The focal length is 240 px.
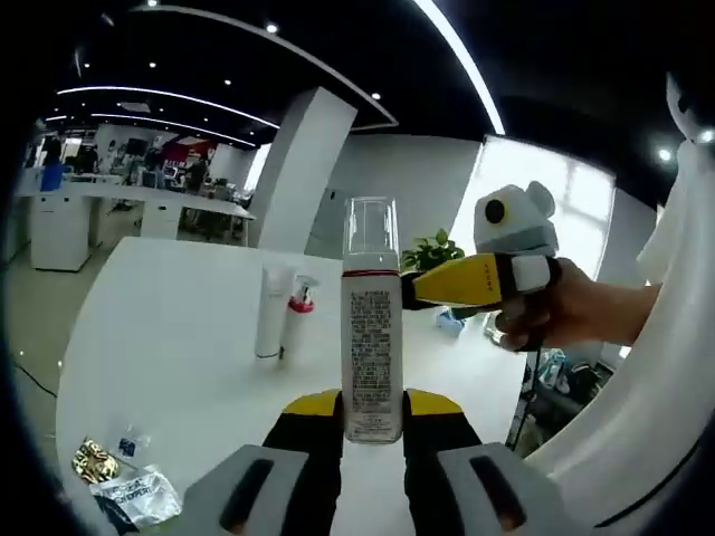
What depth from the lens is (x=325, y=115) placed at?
2.27 meters

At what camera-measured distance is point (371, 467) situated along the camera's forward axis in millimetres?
240

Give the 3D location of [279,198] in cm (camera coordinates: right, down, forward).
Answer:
(-100.5, -96.0, 244.9)

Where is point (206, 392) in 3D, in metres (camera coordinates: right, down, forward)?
(-0.229, 0.156, 0.250)

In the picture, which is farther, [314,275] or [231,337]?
[314,275]

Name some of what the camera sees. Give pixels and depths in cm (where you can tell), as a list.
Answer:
- upright pump bottle [371,334]: 9.9 cm
- tube [272,313]: 33.6 cm
- white bench [169,357]

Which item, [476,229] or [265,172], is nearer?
[476,229]

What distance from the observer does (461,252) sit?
1126 mm

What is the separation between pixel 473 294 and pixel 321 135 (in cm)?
294.1

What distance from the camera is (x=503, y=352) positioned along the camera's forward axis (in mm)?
839

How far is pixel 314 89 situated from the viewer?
2.08 m

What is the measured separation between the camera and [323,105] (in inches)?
86.11

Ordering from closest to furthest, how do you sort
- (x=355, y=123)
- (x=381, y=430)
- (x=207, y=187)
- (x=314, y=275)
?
(x=381, y=430)
(x=314, y=275)
(x=207, y=187)
(x=355, y=123)

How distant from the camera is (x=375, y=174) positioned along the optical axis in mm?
3167

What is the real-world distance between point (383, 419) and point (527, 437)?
203.5 cm

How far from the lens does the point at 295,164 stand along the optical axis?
2.38 m

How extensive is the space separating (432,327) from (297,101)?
10.169ft

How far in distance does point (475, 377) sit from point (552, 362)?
104.4cm
